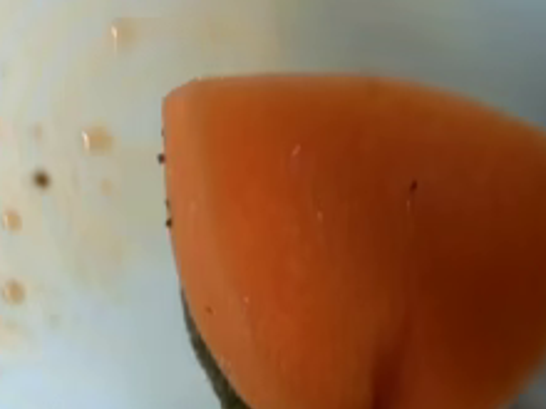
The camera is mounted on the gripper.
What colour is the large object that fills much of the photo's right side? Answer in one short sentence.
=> The large object is orange.
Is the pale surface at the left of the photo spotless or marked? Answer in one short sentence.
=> The surface is marked with drops and specks.
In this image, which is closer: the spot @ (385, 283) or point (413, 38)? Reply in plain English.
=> The nearer one is the spot @ (385, 283).
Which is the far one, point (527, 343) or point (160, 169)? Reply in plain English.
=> I'd go with point (160, 169).
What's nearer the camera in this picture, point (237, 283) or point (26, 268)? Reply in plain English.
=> The closer one is point (237, 283).
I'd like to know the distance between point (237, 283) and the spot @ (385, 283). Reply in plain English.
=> About 0.6 inches, straight-line.
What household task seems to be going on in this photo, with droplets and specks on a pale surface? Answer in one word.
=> Cleaning
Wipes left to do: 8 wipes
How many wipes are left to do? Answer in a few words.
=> 8 wipes
